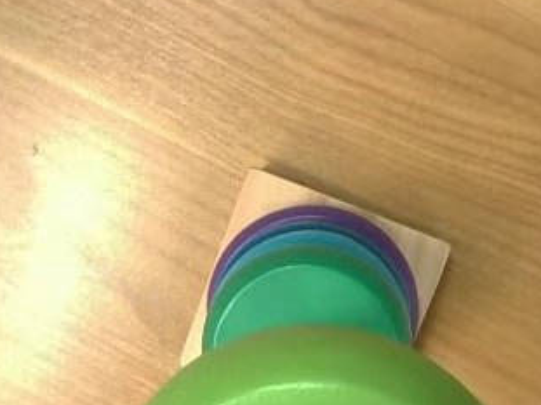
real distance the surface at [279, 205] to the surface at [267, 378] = 18.0 cm
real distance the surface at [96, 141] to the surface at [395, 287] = 14.8 cm
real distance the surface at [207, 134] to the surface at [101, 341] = 9.9 cm
